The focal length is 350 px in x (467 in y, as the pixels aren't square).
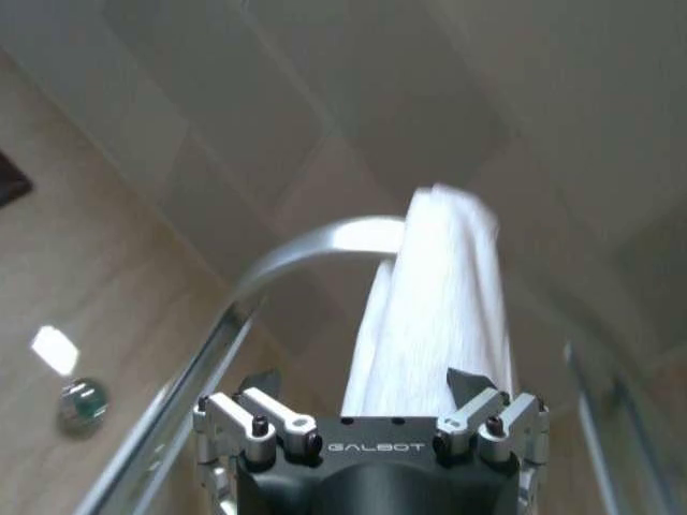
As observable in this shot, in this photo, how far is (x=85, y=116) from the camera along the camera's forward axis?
0.933m

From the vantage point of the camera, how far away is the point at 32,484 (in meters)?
0.647

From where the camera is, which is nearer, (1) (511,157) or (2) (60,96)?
(1) (511,157)

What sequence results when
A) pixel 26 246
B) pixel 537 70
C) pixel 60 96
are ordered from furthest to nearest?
pixel 60 96 → pixel 26 246 → pixel 537 70

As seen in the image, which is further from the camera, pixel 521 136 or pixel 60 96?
pixel 60 96

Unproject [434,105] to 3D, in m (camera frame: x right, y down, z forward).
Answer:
(0.188, -0.246, 0.744)

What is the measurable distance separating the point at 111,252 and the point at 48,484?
0.407 metres

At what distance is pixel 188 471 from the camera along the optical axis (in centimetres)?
78.9

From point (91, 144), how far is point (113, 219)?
0.183m

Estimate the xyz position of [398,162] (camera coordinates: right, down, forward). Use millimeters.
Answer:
(123, -169, 810)

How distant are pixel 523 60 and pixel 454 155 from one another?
0.184 m

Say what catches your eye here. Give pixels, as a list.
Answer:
- hanging cloth [435, 311]

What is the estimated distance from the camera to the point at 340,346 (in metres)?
1.026

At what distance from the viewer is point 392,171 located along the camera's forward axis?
82.1 cm

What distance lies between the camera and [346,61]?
2.440ft

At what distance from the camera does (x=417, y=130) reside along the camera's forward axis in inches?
30.35

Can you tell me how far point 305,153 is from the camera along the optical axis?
0.846m

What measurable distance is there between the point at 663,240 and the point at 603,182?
179 millimetres
